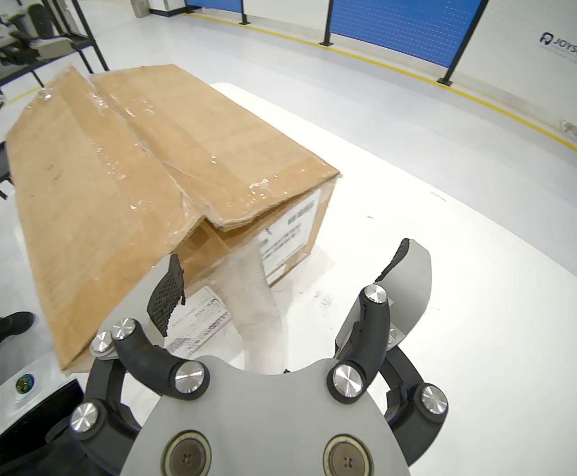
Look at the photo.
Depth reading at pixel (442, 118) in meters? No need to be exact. 1.7 metres
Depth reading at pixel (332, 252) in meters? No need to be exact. 0.3 metres
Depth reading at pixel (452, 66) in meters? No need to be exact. 1.8 metres
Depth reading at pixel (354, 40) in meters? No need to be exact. 2.3 metres
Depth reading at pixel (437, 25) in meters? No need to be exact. 1.7 metres
